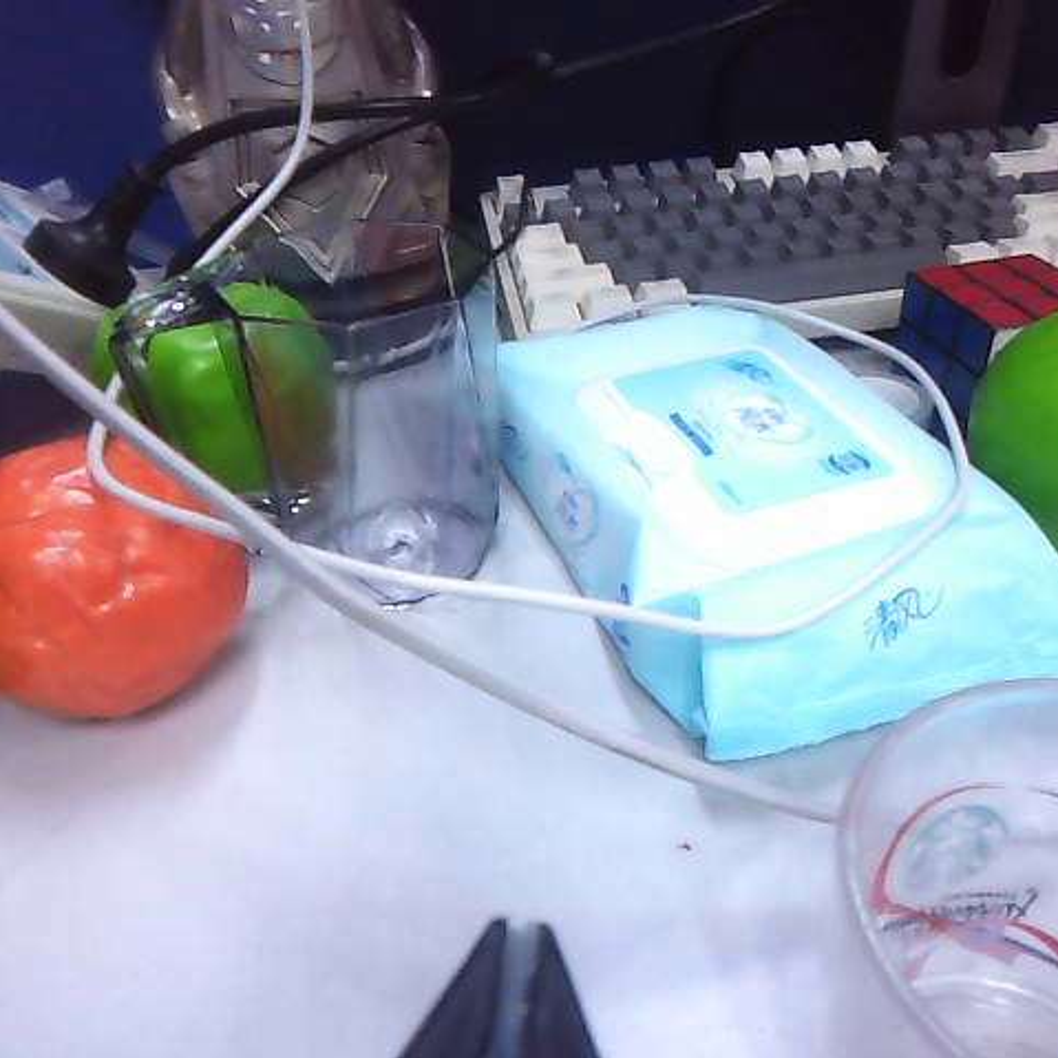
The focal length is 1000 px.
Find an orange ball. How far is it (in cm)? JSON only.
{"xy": [87, 579], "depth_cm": 25.2}
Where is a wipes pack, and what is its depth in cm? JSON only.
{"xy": [776, 520], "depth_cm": 28.9}
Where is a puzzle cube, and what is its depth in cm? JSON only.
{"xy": [997, 310], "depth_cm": 36.4}
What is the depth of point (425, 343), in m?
0.284
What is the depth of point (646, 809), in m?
0.260
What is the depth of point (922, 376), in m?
0.347
